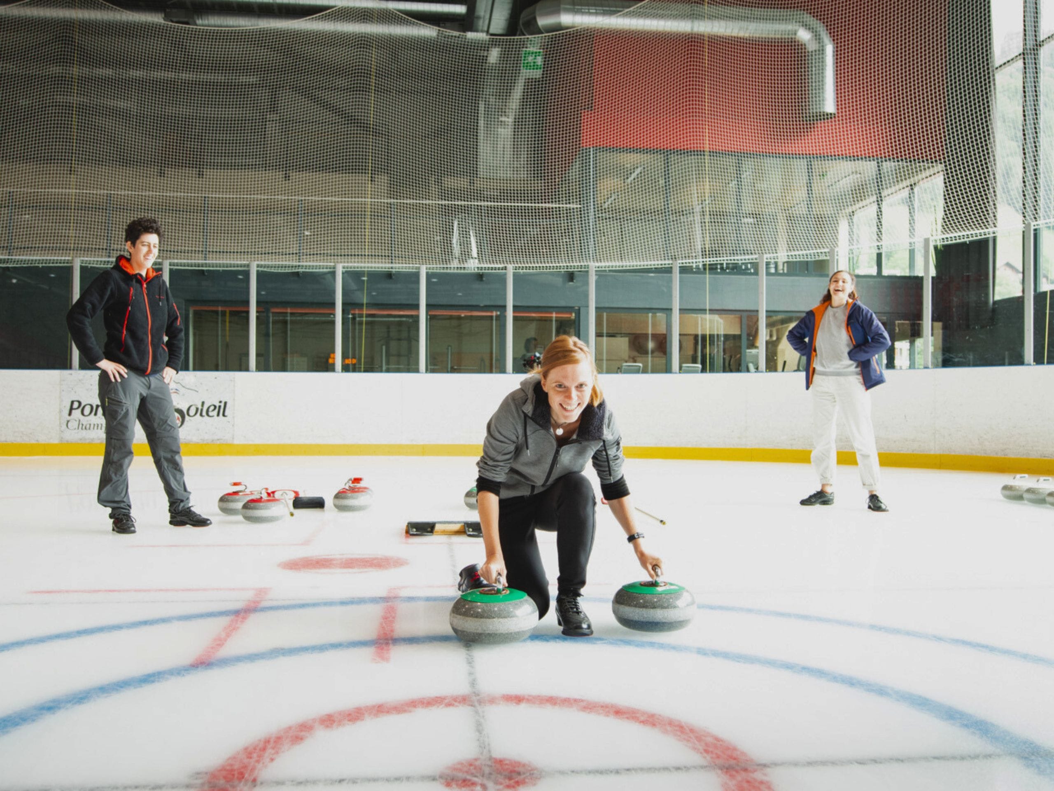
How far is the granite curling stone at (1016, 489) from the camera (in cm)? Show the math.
Edges: (1001, 486), (1029, 486)
Actual span ~ 15.8 cm
Span in the image = 1029 - 1001 = 28 px
Focal length ~ 820 px
Distance = focal length * actual span / span in the image = 820 * 15.8 / 28 = 462.7 cm
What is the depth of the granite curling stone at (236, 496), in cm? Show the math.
Edges: (218, 507), (260, 491)
Actual span ~ 21.5 cm
Span in the image = sqrt((260 - 218)**2 + (507 - 491)**2) = 45 px
Distance = focal length * actual span / span in the image = 820 * 21.5 / 45 = 391.8 cm
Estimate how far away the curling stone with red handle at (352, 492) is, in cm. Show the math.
Edges: (333, 495), (372, 495)
Actual span ~ 19.3 cm
Span in the image = 372 - 333 = 39 px
Distance = focal length * actual span / span in the image = 820 * 19.3 / 39 = 405.8 cm
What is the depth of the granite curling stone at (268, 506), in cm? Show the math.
Edges: (240, 510), (290, 510)
Actual span ~ 22.5 cm
Span in the image = 290 - 240 = 50 px
Distance = focal length * actual span / span in the image = 820 * 22.5 / 50 = 369.0 cm
